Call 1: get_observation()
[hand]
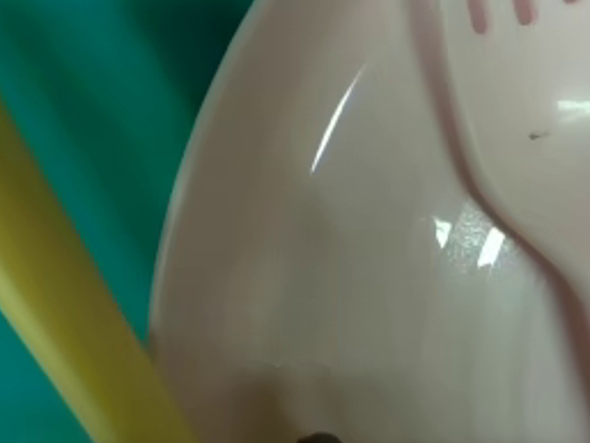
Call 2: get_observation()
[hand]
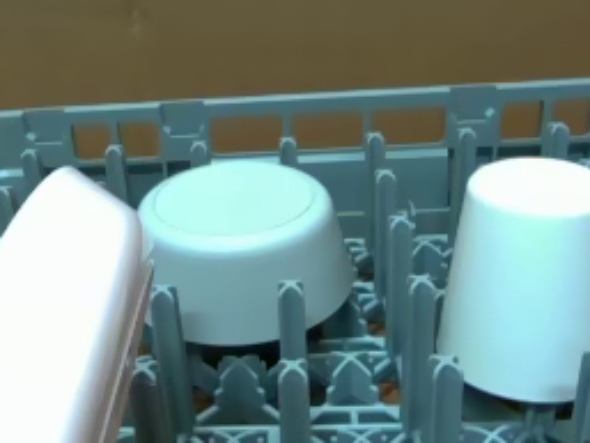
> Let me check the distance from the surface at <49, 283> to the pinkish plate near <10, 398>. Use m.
0.022 m
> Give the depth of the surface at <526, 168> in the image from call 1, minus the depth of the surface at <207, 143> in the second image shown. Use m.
-0.394 m
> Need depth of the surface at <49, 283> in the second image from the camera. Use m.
0.112 m
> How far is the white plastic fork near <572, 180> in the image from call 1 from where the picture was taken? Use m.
0.106 m
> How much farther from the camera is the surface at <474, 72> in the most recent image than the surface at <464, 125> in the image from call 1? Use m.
0.498 m
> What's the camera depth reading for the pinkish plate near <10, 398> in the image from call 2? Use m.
0.094 m
